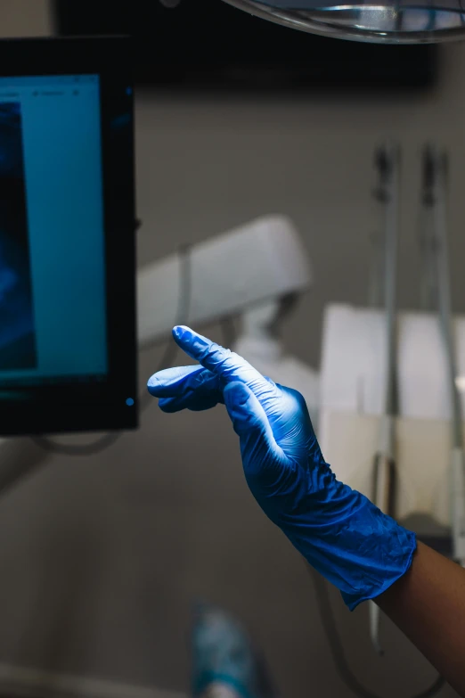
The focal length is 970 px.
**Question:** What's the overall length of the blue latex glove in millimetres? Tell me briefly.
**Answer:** Probably 220 millimeters.

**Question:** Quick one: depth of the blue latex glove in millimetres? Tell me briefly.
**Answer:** Approximately 628 millimeters.

